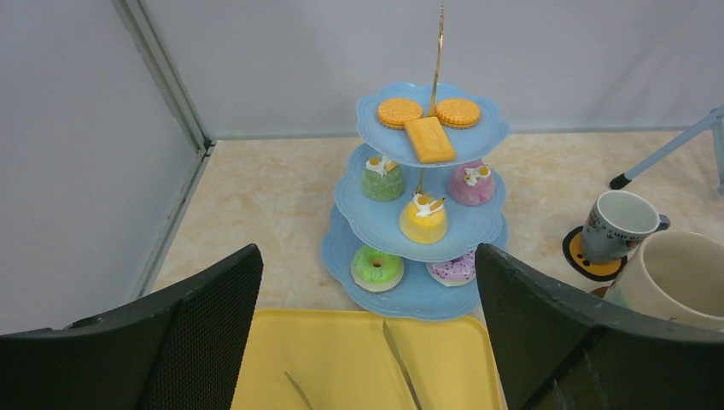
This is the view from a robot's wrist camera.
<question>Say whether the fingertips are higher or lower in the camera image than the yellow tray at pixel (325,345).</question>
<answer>Higher.</answer>
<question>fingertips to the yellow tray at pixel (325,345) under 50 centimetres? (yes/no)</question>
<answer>Yes.</answer>
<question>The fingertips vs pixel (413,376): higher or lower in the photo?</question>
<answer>Higher.</answer>
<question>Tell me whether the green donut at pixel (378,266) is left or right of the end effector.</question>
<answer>Right.</answer>
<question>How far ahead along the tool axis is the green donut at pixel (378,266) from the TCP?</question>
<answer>16.5 centimetres.</answer>
